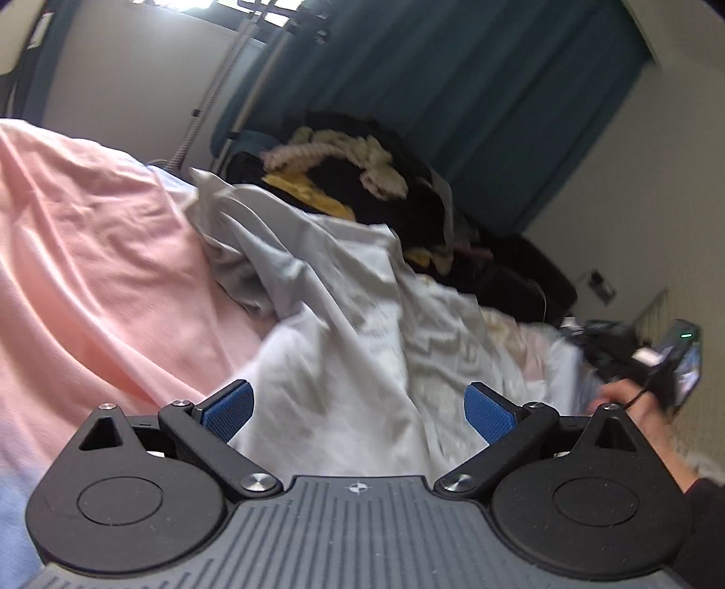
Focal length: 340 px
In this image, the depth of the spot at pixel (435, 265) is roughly 121.1 cm.
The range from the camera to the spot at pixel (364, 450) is 22.6 cm.
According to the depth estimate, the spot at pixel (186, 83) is 99.9 cm from the camera.
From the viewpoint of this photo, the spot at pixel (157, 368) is 18.8 cm away.
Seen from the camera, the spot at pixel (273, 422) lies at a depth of 19.5 cm.
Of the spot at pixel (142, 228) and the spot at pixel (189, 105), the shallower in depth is the spot at pixel (142, 228).
